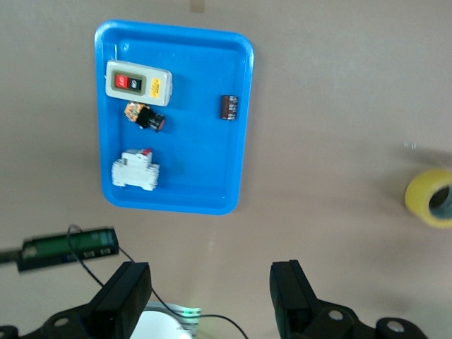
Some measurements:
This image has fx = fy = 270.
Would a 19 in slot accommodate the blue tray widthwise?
yes
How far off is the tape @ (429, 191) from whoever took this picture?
approx. 20.6 in
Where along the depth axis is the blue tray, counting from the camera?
approx. 21.1 in
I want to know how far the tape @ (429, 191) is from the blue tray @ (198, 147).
approx. 17.8 in
